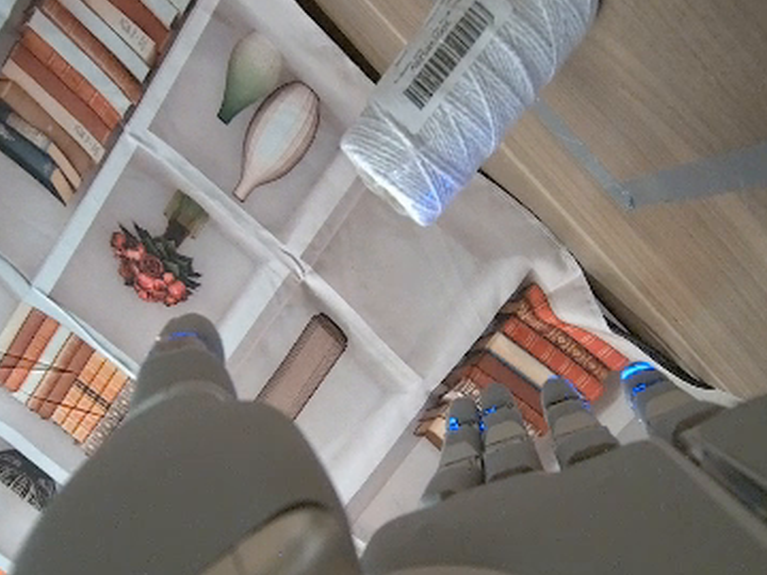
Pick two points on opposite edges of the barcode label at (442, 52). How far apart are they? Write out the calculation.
Actual span ≈ 2.1 cm
Edge pixels: (420, 36), (466, 70)
Span in the image = √((466 − 420)² + (70 − 36)²) = 57 px
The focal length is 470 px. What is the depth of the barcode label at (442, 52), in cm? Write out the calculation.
Distance from the camera = focal length × actual span ÷ span in the image = 470 × 2.1 ÷ 57 = 17.3 cm
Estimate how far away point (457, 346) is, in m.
0.489
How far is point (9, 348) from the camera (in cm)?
52.3
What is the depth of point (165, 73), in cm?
45.9
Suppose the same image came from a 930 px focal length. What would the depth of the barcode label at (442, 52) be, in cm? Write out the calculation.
Distance from the camera = focal length × actual span ÷ span in the image = 930 × 2.1 ÷ 57 = 34.3 cm
